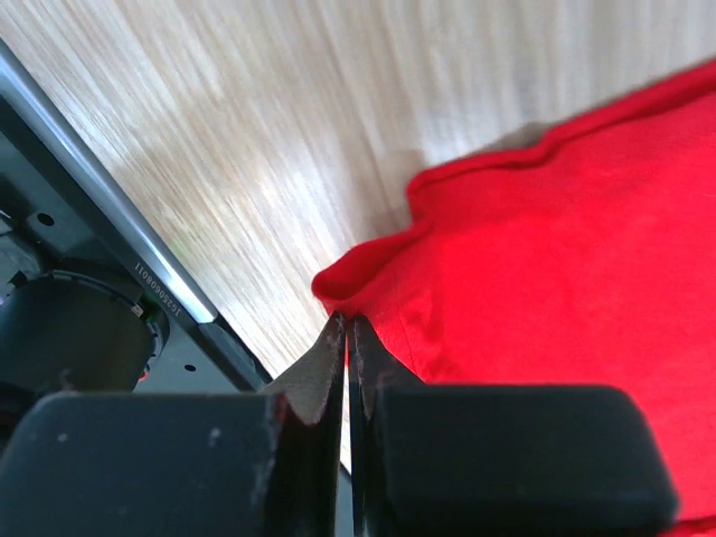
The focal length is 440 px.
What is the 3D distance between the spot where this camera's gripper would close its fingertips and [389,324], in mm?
53

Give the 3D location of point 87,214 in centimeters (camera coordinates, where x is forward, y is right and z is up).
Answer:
(17.9, -11.1, 2.3)

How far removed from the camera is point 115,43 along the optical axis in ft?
0.447

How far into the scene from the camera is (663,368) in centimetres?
22.1

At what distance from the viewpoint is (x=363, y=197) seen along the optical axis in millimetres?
168

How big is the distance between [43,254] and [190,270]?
6.3 cm

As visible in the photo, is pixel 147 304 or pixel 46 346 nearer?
pixel 46 346

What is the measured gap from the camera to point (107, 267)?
7.62 inches

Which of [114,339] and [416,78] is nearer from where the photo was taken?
[416,78]

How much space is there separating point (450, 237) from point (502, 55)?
0.070 metres

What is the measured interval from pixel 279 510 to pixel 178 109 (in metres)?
0.145

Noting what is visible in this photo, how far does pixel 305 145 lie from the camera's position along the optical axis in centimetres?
15.5

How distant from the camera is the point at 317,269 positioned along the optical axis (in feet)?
0.636

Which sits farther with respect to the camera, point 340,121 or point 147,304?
point 147,304

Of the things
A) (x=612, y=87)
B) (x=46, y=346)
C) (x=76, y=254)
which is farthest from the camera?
(x=76, y=254)

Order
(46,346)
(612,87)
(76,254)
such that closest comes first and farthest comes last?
(612,87)
(46,346)
(76,254)

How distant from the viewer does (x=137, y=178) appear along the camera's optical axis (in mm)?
169

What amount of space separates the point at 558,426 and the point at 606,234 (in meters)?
0.163

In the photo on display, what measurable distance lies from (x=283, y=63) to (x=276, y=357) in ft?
0.502

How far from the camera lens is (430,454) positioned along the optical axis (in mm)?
33

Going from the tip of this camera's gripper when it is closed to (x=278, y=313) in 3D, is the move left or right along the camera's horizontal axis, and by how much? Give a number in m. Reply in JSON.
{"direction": "left", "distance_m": 0.036}

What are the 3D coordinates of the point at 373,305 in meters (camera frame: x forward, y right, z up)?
(0.176, 0.006, -0.014)

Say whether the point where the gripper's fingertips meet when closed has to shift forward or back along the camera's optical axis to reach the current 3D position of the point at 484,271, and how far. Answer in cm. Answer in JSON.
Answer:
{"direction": "forward", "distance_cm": 4.0}

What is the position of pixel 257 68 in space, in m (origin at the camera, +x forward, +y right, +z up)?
(0.139, -0.032, 0.064)

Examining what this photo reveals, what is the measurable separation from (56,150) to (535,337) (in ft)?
0.718

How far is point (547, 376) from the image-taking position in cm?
23.1

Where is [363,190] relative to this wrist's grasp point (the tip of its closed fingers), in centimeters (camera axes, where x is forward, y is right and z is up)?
(1.7, 0.5, 4.9)
